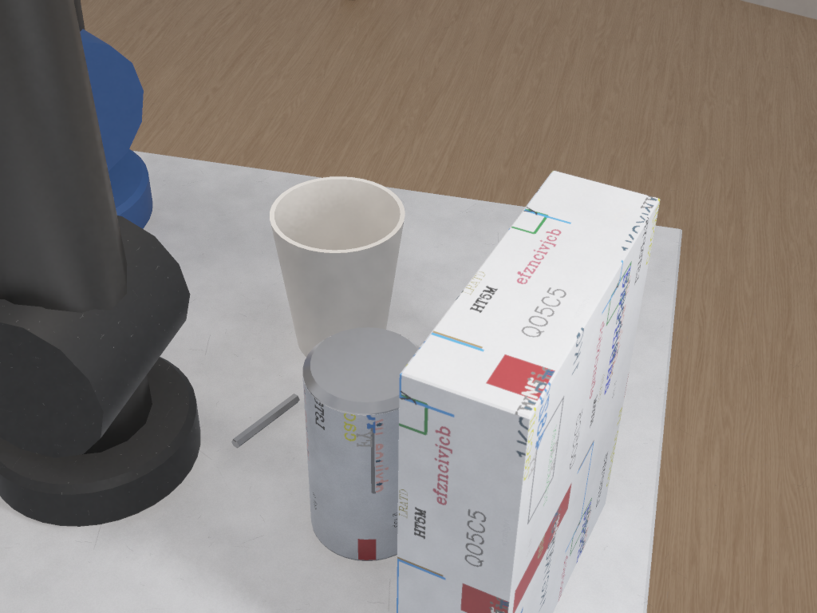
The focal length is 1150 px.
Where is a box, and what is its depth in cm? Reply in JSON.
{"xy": [521, 405], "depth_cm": 43.5}
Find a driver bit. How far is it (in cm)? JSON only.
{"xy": [265, 421], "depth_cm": 72.6}
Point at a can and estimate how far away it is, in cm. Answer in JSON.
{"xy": [355, 440], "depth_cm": 58.4}
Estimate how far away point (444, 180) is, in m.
2.302
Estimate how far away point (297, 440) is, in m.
0.721
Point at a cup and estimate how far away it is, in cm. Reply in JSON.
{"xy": [337, 275], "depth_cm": 71.3}
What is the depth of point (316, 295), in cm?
72.8
